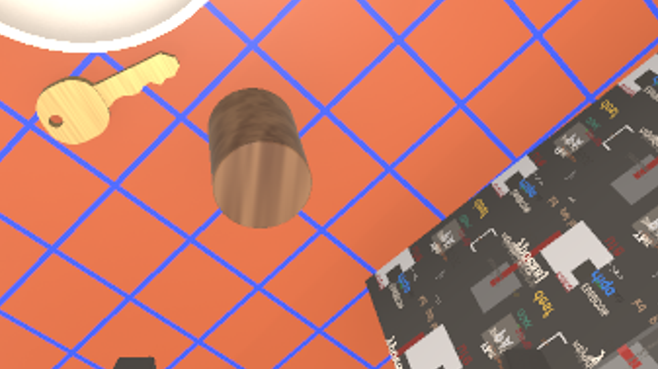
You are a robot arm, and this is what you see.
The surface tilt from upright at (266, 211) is 90 degrees.
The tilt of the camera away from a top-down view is 31 degrees.
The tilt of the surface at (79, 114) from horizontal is 0 degrees.
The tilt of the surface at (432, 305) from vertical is 0 degrees.
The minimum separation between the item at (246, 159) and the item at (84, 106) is 1.6 centimeters.
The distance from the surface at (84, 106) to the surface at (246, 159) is 5.5 centimeters.
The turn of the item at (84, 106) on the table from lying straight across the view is 23 degrees.
